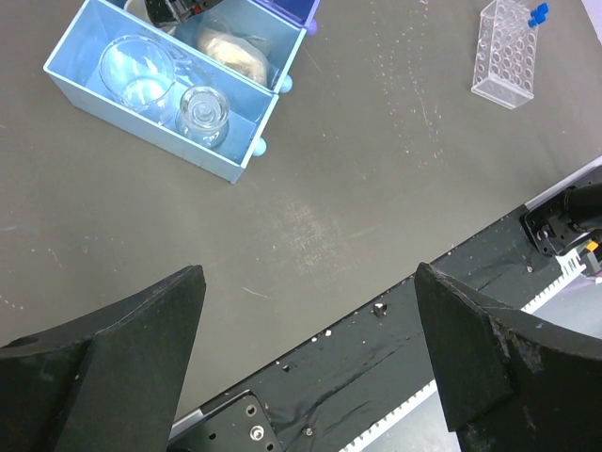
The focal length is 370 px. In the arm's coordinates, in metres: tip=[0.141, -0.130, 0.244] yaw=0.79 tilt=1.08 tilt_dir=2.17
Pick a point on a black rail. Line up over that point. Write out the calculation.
Black rail: pixel (376, 376)
Where the gripper would land: (233, 285)
Error right in the image ≈ 0.159 m
Error up in the image ≈ -0.098 m
Image right, in the arm's axes = (cos(yaw), sin(yaw)) = (cos(0.79), sin(0.79)) = (0.704, 0.710)
Image up, in the arm's axes = (-sin(yaw), cos(yaw)) = (-0.710, 0.704)
Move = error right × image right + error up × image up = 0.159 × (0.704, 0.710) + (-0.098) × (-0.710, 0.704) = (0.182, 0.044) m
Target = tip + move = (0.141, -0.130) + (0.182, 0.044) = (0.323, -0.086) m
Distance to move = √(0.182² + 0.044²) = 0.187 m
Already lined up (within 0.02 m)? 0.187 ≥ 0.02, so no
